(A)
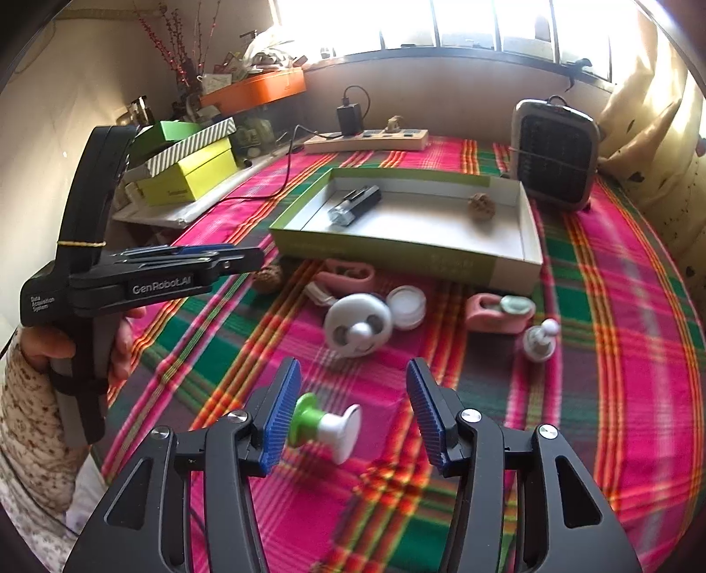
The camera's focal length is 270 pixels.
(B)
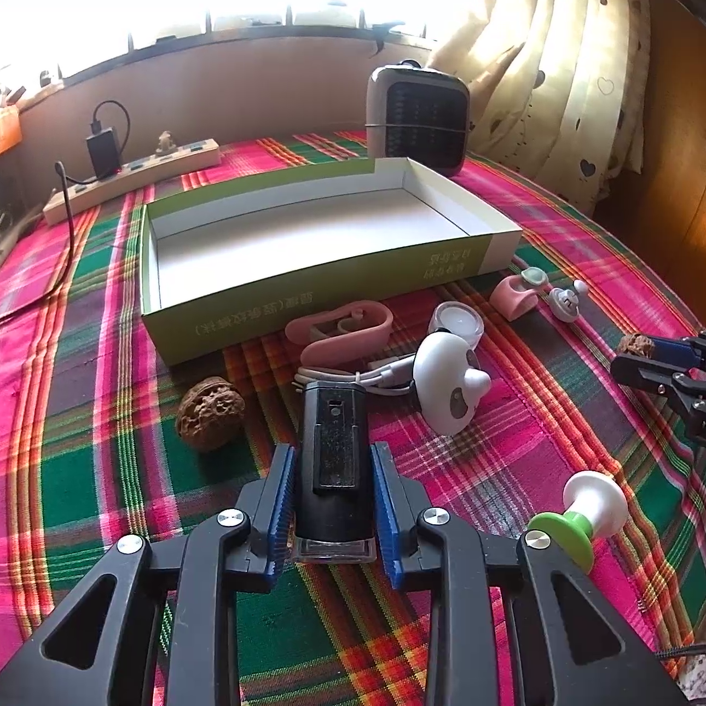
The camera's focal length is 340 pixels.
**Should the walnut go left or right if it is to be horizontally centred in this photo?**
right

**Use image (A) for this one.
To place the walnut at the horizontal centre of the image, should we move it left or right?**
left

